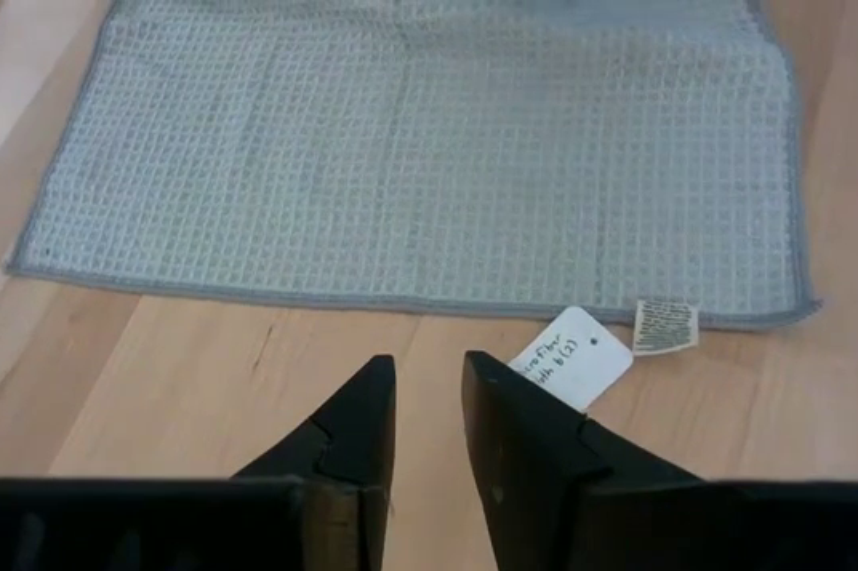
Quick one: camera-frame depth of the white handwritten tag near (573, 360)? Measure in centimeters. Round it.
It's roughly 23 cm from the lens.
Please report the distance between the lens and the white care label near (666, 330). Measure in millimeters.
Looks like 226 mm.
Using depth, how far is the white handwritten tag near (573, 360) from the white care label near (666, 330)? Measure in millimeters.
About 43 mm.
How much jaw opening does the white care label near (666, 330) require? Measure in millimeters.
26 mm
